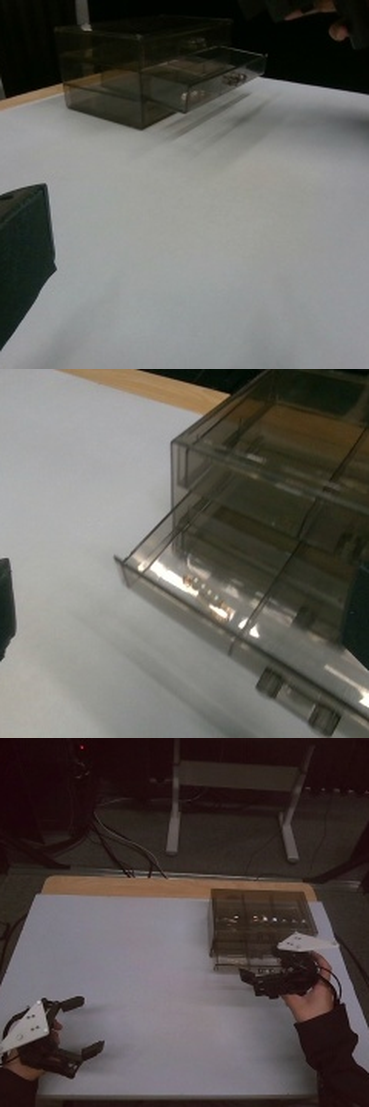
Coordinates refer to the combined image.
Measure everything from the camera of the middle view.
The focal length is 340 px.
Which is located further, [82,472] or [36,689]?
[82,472]

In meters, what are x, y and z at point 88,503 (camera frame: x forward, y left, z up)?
(0.307, 0.091, 0.047)

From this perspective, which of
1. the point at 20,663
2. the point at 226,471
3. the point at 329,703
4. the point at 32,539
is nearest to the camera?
the point at 329,703

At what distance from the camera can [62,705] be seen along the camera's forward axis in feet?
0.641

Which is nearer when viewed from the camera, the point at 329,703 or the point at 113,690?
the point at 329,703

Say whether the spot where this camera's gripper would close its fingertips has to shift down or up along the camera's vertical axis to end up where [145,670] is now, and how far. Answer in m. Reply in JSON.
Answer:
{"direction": "down", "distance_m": 0.068}

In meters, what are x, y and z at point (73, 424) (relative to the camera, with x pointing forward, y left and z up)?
(0.393, 0.136, 0.157)

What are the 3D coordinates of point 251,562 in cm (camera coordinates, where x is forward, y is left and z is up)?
(22.3, -4.2, -0.5)

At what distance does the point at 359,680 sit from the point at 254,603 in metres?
0.074

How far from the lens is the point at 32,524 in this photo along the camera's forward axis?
28.9cm

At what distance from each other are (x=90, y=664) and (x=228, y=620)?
0.098 metres

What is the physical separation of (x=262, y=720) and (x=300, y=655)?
0.156ft

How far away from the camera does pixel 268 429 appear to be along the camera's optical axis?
26.3 cm

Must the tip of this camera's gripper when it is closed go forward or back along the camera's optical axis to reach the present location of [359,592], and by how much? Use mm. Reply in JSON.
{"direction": "back", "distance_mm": 26}

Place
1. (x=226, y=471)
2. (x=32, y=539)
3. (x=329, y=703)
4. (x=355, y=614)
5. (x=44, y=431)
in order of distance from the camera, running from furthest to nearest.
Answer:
(x=44, y=431) > (x=32, y=539) > (x=226, y=471) > (x=329, y=703) > (x=355, y=614)

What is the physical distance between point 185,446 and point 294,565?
0.094 metres

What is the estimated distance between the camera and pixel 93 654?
8.52 inches

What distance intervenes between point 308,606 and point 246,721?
8.0cm

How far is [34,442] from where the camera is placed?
1.218 ft

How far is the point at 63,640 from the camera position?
22.1cm

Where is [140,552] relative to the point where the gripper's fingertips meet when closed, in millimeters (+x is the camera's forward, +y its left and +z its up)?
(85, 21, 7)

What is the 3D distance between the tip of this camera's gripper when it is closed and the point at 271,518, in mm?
96

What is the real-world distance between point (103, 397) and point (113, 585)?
30.2 cm

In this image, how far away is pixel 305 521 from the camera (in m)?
0.178

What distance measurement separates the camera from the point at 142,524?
290 millimetres

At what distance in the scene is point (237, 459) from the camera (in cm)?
17.9
